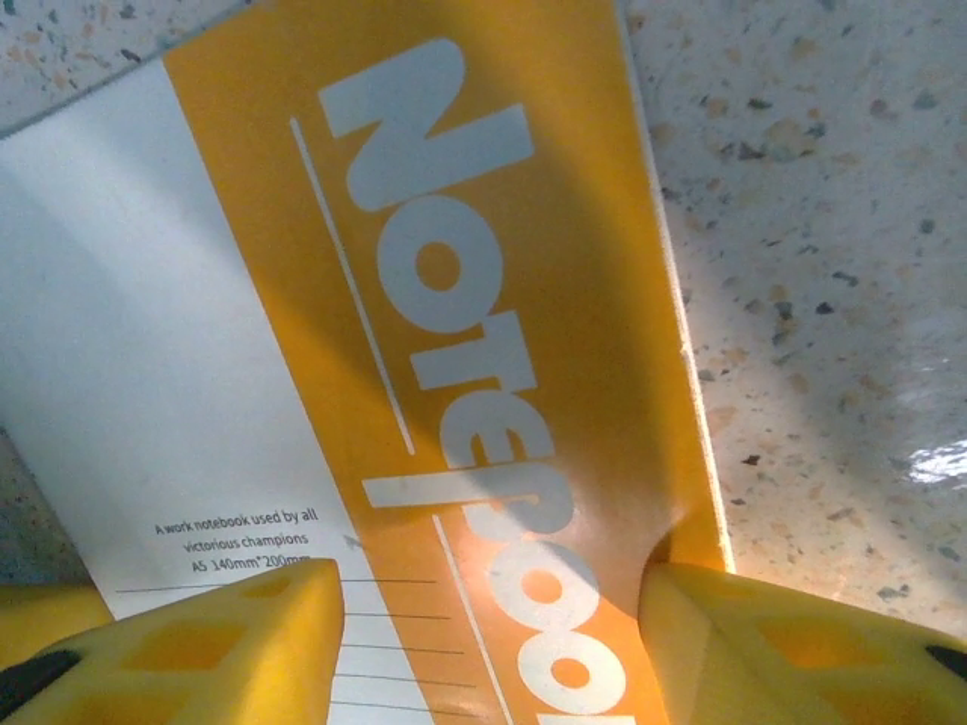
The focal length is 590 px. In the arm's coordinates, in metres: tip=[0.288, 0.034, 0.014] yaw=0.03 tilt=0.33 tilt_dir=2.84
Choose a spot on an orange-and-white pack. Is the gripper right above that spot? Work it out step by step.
Orange-and-white pack: pixel (340, 295)
Spot straight below the gripper: (503, 569)
Offset right in the image: about -0.025 m
Offset up in the image: about 0.045 m
Image right, in the arm's axes = (cos(yaw), sin(yaw)) = (cos(0.03), sin(0.03)) = (1.000, 0.030)
Image up, in the arm's axes = (-sin(yaw), cos(yaw)) = (-0.030, 1.000)
Move = offset right * image right + offset up * image up = -0.025 * (1.000, 0.030) + 0.045 * (-0.030, 1.000) = (-0.026, 0.044) m
Goal = tip + move = (0.288, 0.034) + (-0.026, 0.044) = (0.262, 0.078) m
Distance to move = sqrt((-0.026)^2 + 0.044^2) = 0.051 m
Lined up (within 0.02 m)? 0.051 >= 0.02, so no
